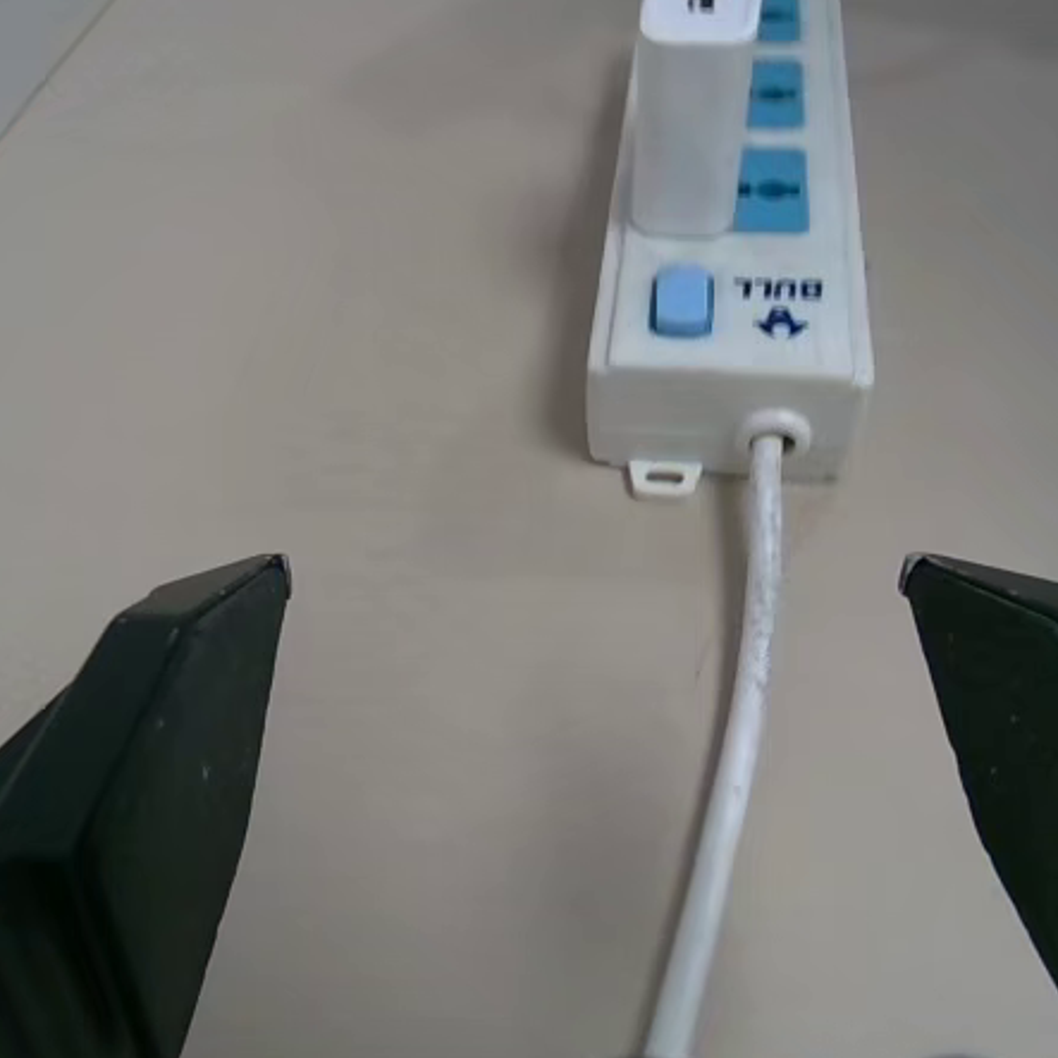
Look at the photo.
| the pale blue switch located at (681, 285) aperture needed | 12 mm |
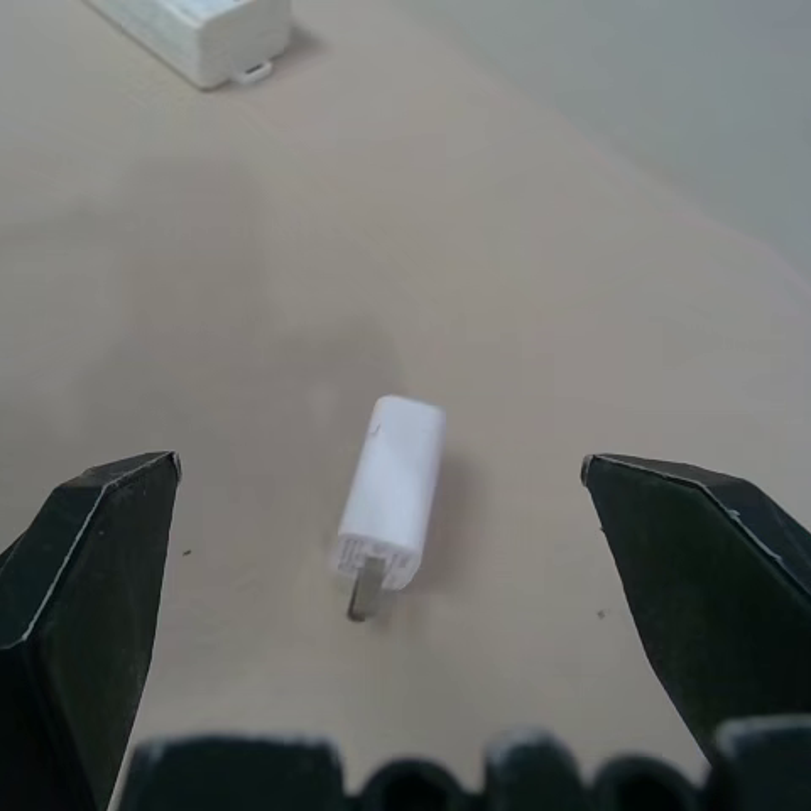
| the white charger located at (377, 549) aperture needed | 22 mm |
